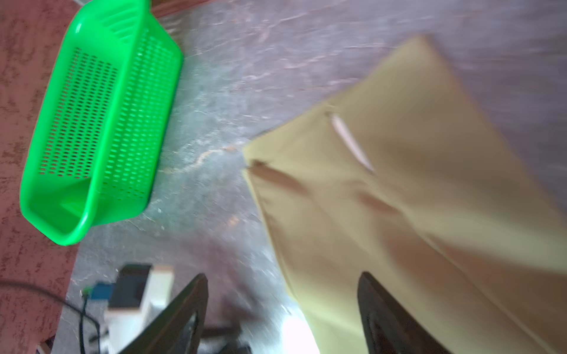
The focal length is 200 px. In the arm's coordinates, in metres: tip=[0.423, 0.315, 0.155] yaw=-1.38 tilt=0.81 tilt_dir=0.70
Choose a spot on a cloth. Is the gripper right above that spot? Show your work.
Cloth: pixel (444, 219)
Going straight down, the gripper lands at: (335, 249)
Gap right in the image ≈ 0.097 m
Gap up in the image ≈ 0.029 m
Image right, in the arm's axes = (cos(yaw), sin(yaw)) = (cos(-1.38), sin(-1.38)) = (0.190, -0.982)
Image up, in the arm's axes = (-sin(yaw), cos(yaw)) = (0.982, 0.190)
Move = gap right × image right + gap up × image up = 0.097 × (0.190, -0.982) + 0.029 × (0.982, 0.190) = (0.047, -0.090) m
Target = tip + move = (0.423, 0.315) + (0.047, -0.090) = (0.470, 0.225) m
Length of the move = √(0.047² + (-0.090)²) = 0.102 m
Lined up (within 0.02 m)? 0.102 ≥ 0.02, so no
